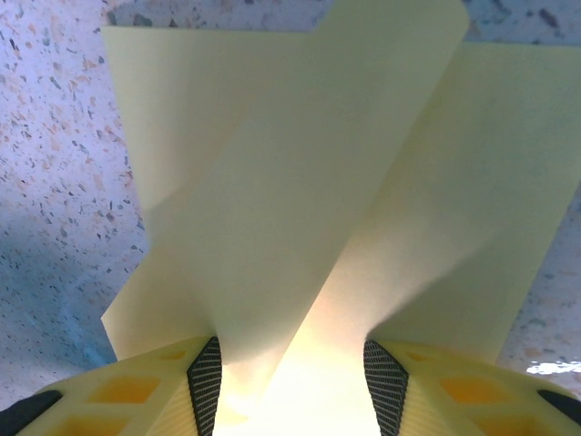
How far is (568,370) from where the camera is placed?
0.071 metres

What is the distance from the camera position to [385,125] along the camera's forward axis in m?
0.063

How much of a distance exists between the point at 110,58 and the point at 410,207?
0.074m

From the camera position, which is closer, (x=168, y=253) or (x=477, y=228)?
(x=477, y=228)

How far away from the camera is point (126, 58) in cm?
8.0

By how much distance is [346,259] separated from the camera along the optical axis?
0.260 ft

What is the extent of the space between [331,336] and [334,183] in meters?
0.043

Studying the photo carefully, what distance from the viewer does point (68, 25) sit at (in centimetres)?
8.2

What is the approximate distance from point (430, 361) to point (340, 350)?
0.026 meters

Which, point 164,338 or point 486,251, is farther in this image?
point 164,338

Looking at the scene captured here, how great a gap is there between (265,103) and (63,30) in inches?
2.16

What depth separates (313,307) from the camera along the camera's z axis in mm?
89

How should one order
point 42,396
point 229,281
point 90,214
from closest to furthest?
1. point 42,396
2. point 229,281
3. point 90,214

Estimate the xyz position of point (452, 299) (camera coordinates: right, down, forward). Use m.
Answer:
(0.034, 0.017, 0.074)

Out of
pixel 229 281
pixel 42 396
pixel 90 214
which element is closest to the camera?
pixel 42 396

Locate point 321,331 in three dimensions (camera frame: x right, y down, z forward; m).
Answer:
(0.008, 0.029, 0.092)

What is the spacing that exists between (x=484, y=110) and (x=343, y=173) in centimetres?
2.6

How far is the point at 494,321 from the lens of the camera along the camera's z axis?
0.073m

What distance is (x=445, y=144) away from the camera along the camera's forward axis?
6.1 cm

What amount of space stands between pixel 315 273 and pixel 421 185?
1.22 inches

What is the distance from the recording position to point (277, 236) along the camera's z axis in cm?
8.0

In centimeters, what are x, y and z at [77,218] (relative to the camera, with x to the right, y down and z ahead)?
(-7.0, 0.0, 11.7)
